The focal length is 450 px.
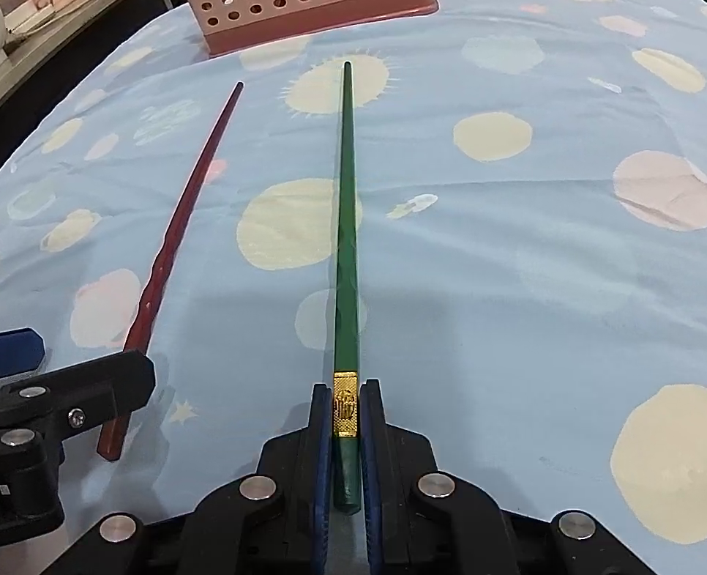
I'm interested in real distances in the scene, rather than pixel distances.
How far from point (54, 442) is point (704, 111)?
0.965ft

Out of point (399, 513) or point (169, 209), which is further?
point (169, 209)

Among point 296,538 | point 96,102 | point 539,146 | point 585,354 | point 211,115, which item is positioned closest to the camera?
point 296,538

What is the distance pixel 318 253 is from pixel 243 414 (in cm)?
6.5

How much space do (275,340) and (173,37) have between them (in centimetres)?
42.2

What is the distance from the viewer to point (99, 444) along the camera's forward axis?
5.33 inches

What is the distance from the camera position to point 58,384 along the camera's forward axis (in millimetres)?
99

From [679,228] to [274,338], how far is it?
6.00 inches

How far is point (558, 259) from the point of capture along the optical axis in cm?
14.1

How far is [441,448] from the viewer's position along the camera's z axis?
0.115 meters

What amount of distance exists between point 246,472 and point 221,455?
1.0 cm

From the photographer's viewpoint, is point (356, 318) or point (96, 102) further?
point (96, 102)

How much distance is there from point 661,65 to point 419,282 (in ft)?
0.688

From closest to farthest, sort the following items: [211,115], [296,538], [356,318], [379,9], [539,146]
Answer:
[296,538] → [356,318] → [539,146] → [211,115] → [379,9]

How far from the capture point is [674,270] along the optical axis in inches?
4.97

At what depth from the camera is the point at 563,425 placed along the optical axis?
0.110 meters

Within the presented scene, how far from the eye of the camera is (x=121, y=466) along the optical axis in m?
0.131

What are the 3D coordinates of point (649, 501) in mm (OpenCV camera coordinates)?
(78, 56, 90)

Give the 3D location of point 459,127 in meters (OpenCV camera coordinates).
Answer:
(0.048, -0.073, 0.193)

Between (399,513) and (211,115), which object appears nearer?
(399,513)

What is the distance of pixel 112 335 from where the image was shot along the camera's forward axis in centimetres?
16.8

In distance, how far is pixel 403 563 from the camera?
62mm

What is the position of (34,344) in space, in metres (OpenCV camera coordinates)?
(-0.140, 0.025, 0.162)
